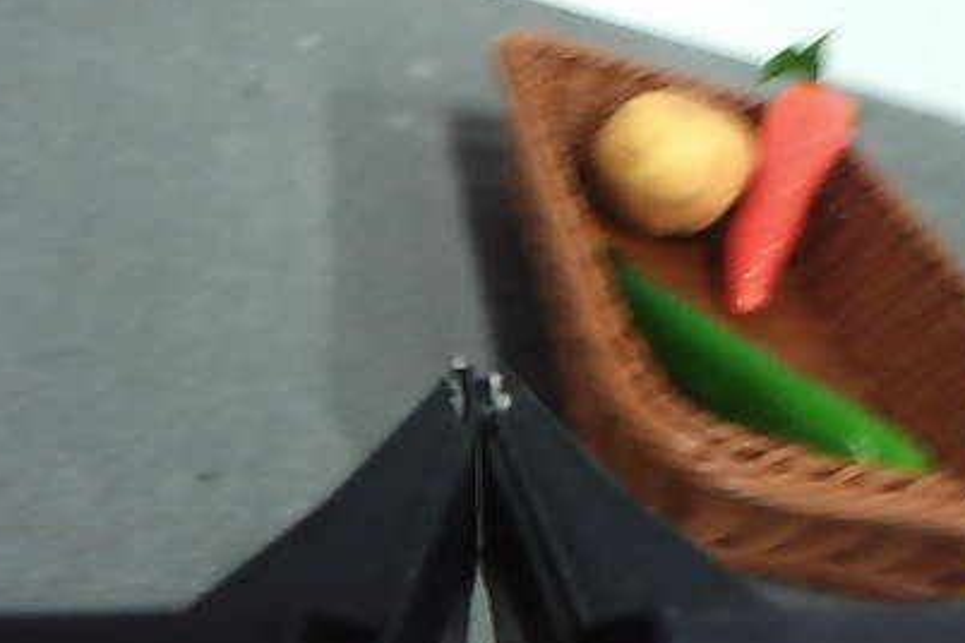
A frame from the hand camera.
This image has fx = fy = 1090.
### In which direction, left or right, would the pepper at (750, 377) need to slide to be horizontally centred in this wrist-camera image?
1: right 2: left
2

### To place the potato at (670, 157) at the pepper at (750, 377), would a person move it down or up in the picture?
1: down 2: up
1

### Would the carrot at (786, 193) be to the left of the fingers in this picture?
1: No 2: Yes
1

### Looking across the image horizontally, which side of the gripper fingers is the potato at (670, 157) on?
1: right 2: left
1

### The carrot at (786, 193) is the goal: which vertical direction on screen gets the pepper at (750, 377) there?
1: up 2: down
1

